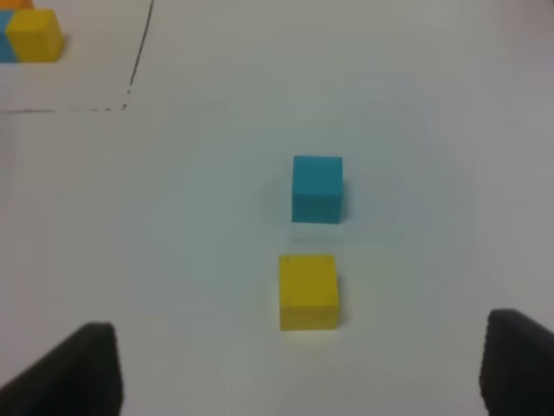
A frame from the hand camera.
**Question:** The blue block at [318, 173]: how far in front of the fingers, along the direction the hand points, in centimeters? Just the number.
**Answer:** 29.9

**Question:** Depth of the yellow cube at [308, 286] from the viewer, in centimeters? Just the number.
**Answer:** 36.0

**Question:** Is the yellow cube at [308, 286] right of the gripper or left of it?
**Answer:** right

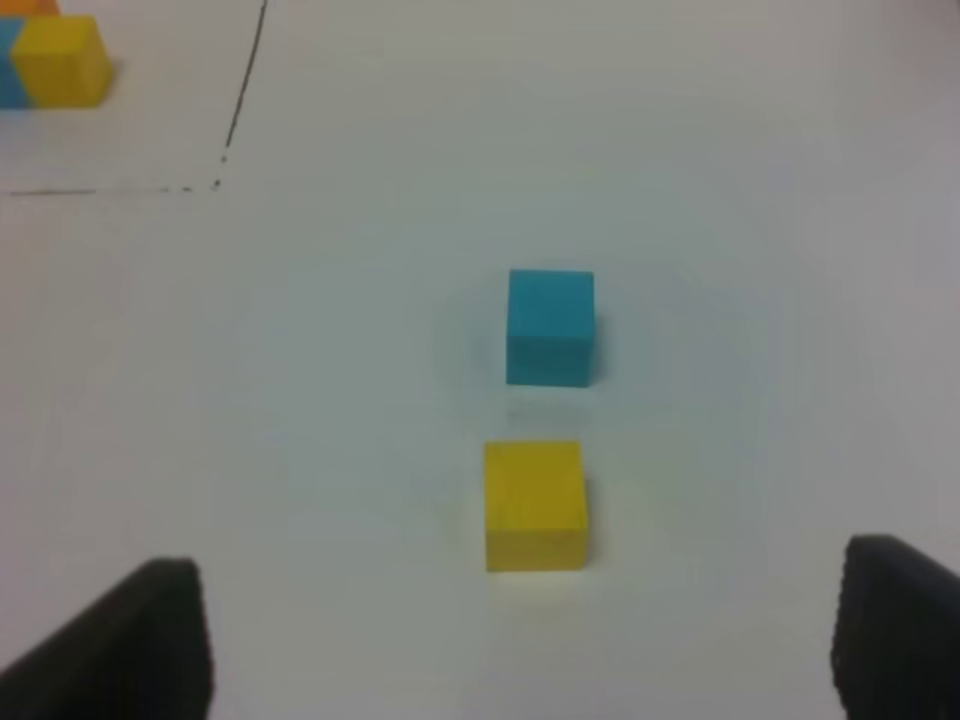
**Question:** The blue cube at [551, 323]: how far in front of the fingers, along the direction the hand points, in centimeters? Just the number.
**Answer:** 28.7

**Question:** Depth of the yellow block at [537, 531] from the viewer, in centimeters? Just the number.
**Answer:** 35.4

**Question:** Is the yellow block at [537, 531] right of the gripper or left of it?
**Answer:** right

